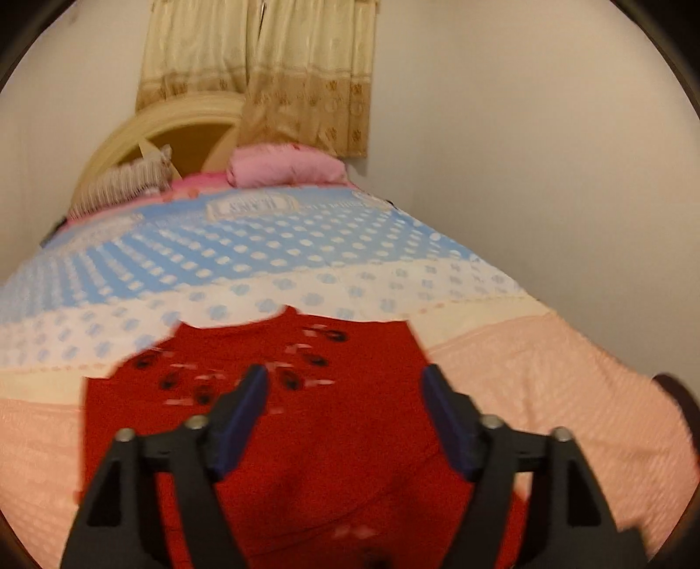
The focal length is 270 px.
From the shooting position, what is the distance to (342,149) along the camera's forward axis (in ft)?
4.88

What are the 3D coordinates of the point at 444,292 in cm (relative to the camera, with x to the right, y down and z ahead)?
(17.4, -1.3, 43.8)

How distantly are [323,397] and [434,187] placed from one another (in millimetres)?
1798

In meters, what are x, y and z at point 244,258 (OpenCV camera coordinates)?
(-0.186, -0.079, 0.483)

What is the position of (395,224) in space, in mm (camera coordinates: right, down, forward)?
(151, -213, 732)

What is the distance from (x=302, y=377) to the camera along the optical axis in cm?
26.5

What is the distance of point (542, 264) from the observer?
1.07 meters

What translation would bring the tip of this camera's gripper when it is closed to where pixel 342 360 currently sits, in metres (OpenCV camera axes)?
(0.001, 0.032, 0.161)

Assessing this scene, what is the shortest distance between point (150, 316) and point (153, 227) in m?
0.46

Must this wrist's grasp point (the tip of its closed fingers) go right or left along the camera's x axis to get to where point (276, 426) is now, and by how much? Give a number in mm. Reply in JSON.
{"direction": "left", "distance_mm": 57}

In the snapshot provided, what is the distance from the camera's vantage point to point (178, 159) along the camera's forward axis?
1.16 metres

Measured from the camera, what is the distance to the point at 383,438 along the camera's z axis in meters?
0.21

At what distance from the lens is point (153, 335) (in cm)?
28.9

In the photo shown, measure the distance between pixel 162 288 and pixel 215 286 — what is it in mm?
101

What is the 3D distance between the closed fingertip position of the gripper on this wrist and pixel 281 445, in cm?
11.9

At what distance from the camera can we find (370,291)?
420 mm

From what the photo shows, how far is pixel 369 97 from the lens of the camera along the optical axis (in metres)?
1.36

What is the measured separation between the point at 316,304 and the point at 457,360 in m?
0.20

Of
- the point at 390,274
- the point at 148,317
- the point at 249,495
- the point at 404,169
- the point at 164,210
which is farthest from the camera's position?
the point at 404,169

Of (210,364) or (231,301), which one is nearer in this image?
(210,364)

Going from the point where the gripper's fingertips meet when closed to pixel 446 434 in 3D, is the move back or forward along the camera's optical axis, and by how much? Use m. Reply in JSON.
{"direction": "back", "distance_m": 0.052}

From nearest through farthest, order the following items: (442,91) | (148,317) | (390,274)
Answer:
1. (148,317)
2. (390,274)
3. (442,91)

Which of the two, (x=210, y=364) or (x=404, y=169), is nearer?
(x=210, y=364)

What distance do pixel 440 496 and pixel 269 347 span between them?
0.23m

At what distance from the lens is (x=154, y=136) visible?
1.01m

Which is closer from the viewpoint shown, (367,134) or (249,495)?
(249,495)

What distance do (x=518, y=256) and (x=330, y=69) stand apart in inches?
60.07
